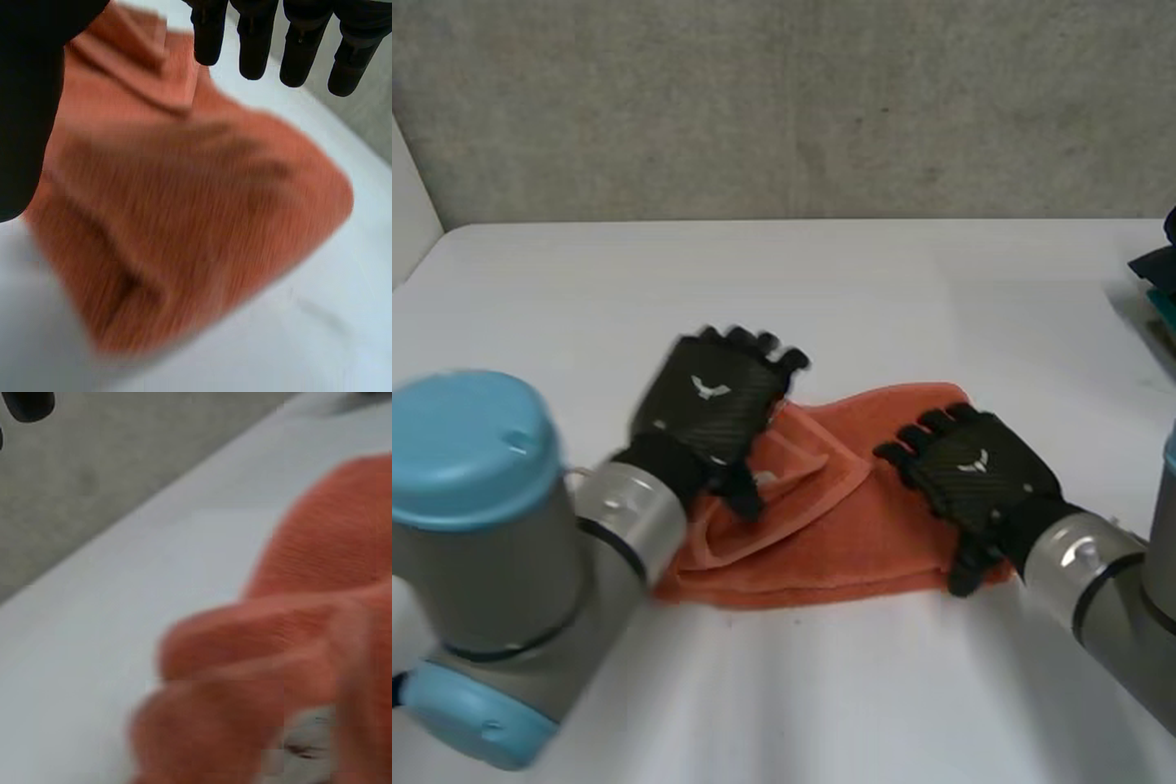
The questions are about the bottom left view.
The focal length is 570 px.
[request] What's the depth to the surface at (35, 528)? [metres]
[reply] 0.697 metres
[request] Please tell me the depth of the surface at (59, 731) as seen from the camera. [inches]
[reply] 13.4 inches
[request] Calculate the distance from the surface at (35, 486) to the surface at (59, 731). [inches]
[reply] 16.9 inches
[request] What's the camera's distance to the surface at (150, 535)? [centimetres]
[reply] 61.1 centimetres
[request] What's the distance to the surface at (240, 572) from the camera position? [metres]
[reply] 0.411 metres
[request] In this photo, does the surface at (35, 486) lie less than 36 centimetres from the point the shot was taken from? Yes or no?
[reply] no
